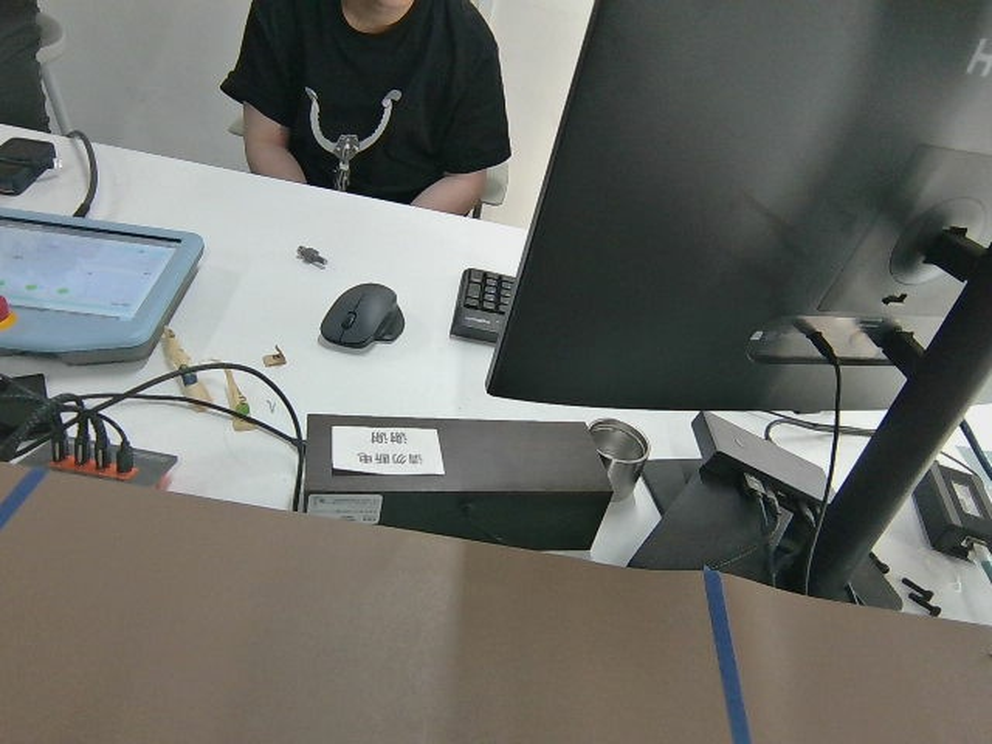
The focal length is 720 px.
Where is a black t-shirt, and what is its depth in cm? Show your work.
Pixel: (422, 78)
Edge pixels: (241, 101), (502, 101)
Size in the image = 502 - 241 = 261 px
Physical size ≈ 49.6 cm
Distance from the camera = focal length × physical size / size in the image = 720 × 49.6 / 261 = 136.8 cm
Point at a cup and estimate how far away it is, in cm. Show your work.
Pixel: (622, 445)
Edge pixels: (613, 418), (634, 486)
Size in the image = √((634 - 613)² + (486 - 418)²) = 71 px
Physical size ≈ 6.4 cm
Distance from the camera = focal length × physical size / size in the image = 720 × 6.4 / 71 = 64.9 cm
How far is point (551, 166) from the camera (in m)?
0.388
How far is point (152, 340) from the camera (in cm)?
65.4
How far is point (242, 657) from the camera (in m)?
0.343
